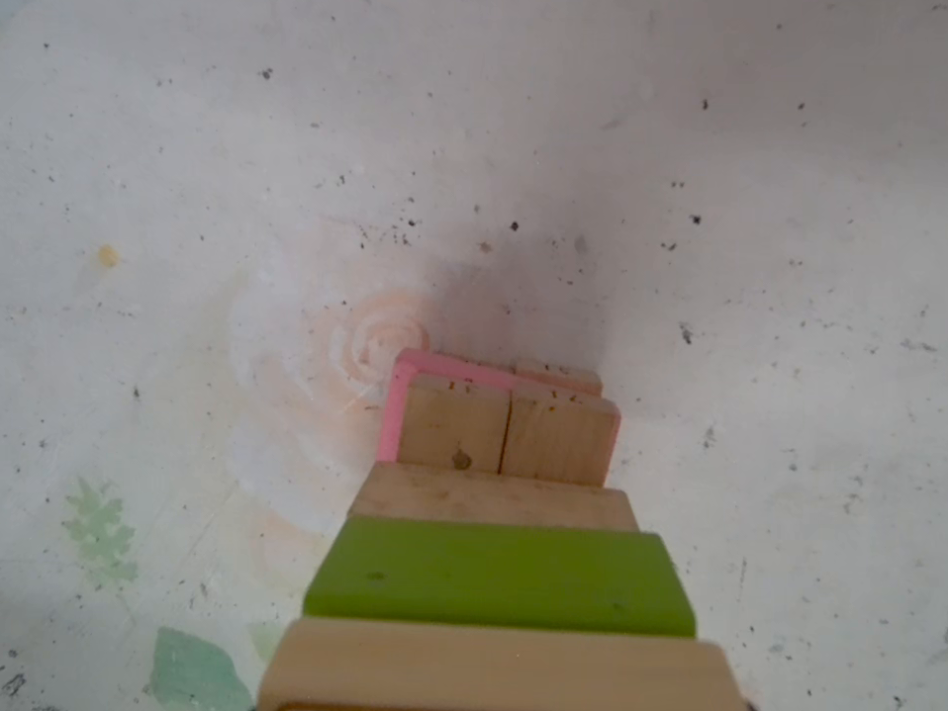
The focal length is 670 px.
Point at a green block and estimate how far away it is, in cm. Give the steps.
Pixel: (415, 571)
Edges: (321, 565), (681, 586)
Apparent size = √((681 − 321)² + (586 − 565)²) = 361 px
Real size ≈ 5.9 cm
Depth = focal length × real size / apparent size = 670 × 5.9 / 361 = 11.0 cm
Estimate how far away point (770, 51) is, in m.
0.180
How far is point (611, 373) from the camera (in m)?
0.198
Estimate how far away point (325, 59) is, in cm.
18.4
